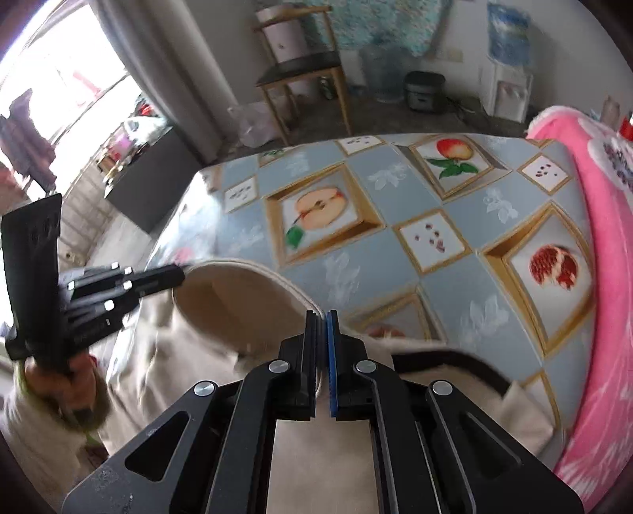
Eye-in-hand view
Input: Which is at less depth: the surface at [329, 68] or the surface at [157, 407]?
(A) the surface at [157, 407]
(B) the surface at [329, 68]
Output: (A) the surface at [157, 407]
Input: Which is at less depth: the surface at [180, 245] or the surface at [309, 242]?
(A) the surface at [309, 242]
(B) the surface at [180, 245]
Output: (A) the surface at [309, 242]
Input: Which is at less depth: the surface at [188, 339] or the surface at [176, 125]?
(A) the surface at [188, 339]
(B) the surface at [176, 125]
Output: (A) the surface at [188, 339]
Input: What's the distance to the surface at [444, 309] from the camera position?
(A) 21 cm
(B) 94 cm
(C) 44 cm
(D) 10 cm
Output: (A) 21 cm
